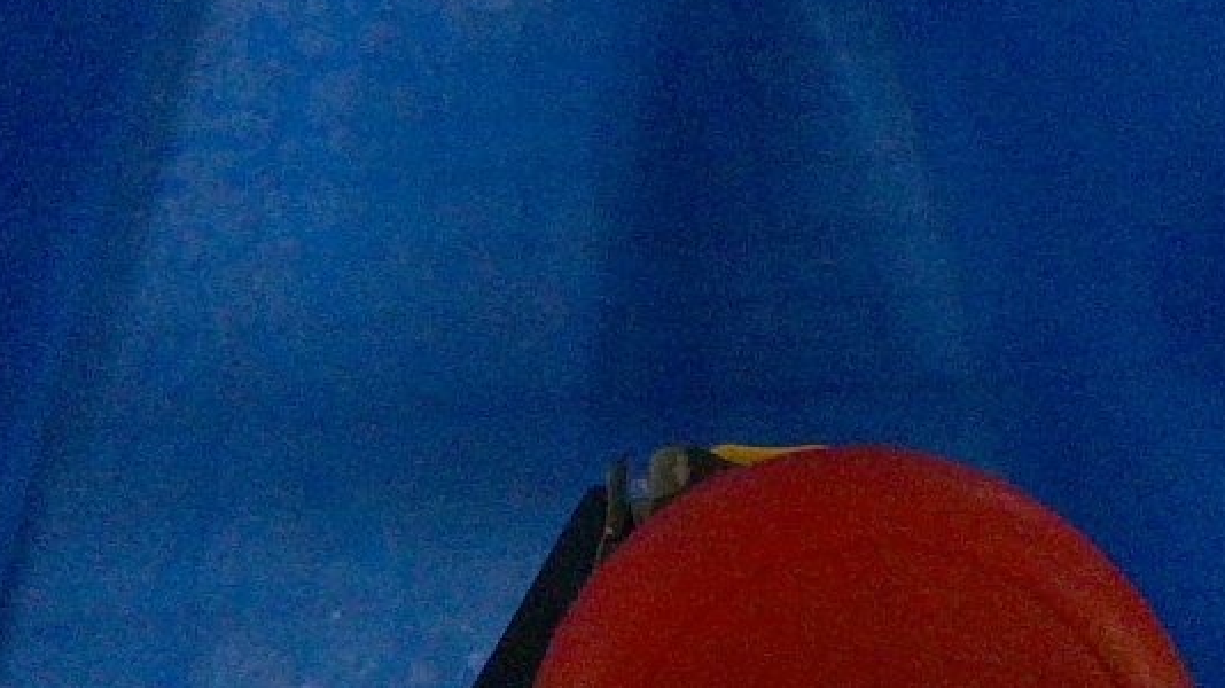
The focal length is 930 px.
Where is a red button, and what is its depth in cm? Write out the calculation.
Location: (875, 666)
Opposite edges: (551, 646), (1173, 646)
Size in the image = 1173 - 551 = 622 px
Real size: about 4.3 cm
Distance = focal length * real size / size in the image = 930 * 4.3 / 622 = 6.4 cm
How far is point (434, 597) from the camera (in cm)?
27.7
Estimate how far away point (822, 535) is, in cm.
6.1
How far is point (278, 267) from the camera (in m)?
0.337
